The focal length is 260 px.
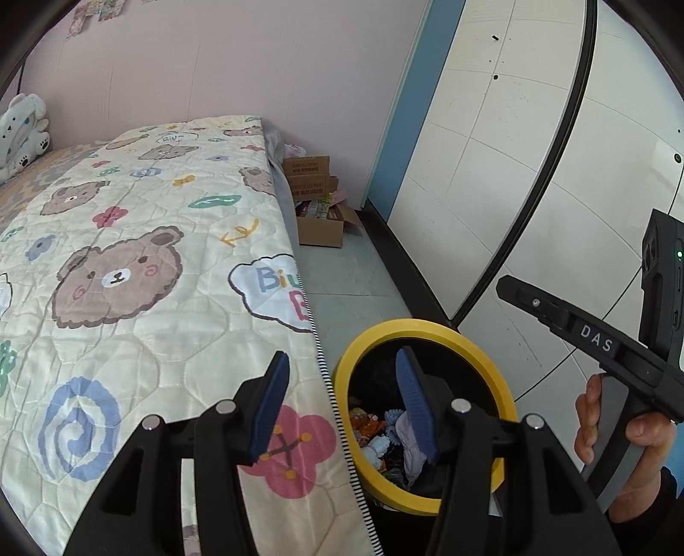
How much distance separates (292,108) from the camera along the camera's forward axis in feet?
4.046

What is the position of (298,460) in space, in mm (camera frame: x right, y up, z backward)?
(-36, -139, -181)

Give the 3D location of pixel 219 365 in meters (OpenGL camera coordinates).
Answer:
(-0.115, -0.070, -0.222)

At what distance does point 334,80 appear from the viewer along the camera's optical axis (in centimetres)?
115.2

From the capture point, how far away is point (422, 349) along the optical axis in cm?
38.9

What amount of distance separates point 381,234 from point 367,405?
118.9 cm

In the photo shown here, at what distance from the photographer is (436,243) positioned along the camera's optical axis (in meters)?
1.051

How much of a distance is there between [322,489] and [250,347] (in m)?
0.153

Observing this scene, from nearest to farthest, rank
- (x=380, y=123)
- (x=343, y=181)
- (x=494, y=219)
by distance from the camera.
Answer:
(x=494, y=219) → (x=380, y=123) → (x=343, y=181)

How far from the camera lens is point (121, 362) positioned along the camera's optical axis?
0.183 m

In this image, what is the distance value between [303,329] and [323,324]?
0.778 m

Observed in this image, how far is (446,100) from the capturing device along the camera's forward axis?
0.887 m

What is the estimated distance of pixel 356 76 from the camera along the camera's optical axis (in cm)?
115.1

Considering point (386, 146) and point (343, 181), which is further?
point (343, 181)

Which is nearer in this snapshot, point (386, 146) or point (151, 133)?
point (151, 133)

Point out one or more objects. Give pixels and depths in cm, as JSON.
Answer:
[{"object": "bed", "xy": [128, 256], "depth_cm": 28.6}]

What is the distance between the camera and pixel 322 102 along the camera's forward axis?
4.085ft

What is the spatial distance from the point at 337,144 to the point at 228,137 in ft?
2.487
